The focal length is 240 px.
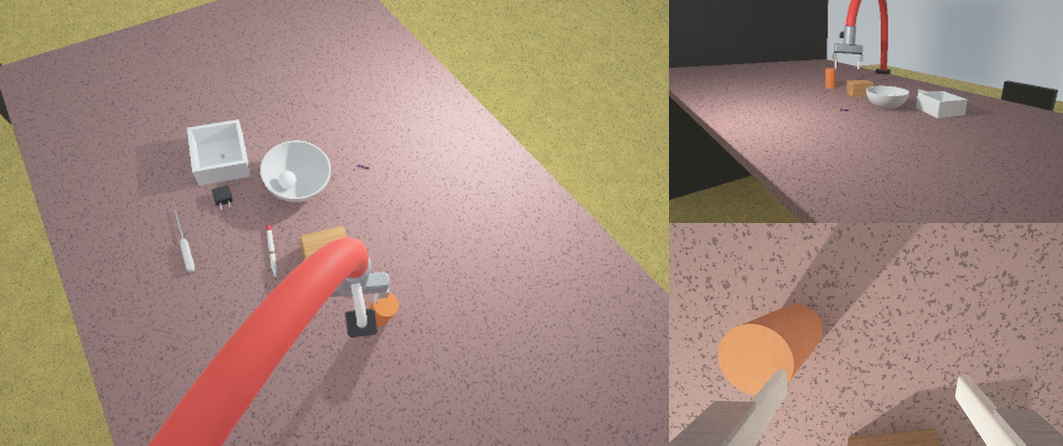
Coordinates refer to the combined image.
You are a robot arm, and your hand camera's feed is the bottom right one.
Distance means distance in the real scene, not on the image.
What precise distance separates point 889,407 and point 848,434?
0.054 m

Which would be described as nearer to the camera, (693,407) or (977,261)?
(977,261)

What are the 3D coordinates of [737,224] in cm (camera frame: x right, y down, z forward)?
(-10.7, -9.2, 19.7)

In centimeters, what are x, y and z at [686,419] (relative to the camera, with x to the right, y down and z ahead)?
(-19.1, 9.0, 25.0)

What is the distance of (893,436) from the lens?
238 mm

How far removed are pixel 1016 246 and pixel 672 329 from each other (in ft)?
1.037

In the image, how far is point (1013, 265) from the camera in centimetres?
19.6

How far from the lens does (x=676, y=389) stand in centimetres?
24.1

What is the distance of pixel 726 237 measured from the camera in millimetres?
200

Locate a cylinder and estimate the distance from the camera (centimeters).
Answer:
[769, 347], 13.8 centimeters

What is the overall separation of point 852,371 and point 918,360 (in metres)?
0.064

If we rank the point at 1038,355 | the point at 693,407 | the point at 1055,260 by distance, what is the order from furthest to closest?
the point at 693,407, the point at 1038,355, the point at 1055,260

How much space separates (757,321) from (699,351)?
134 mm

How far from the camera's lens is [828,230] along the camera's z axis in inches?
7.67

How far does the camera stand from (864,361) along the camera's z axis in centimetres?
22.5

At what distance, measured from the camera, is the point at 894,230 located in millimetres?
193

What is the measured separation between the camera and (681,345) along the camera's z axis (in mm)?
228

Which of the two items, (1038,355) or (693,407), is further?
(693,407)
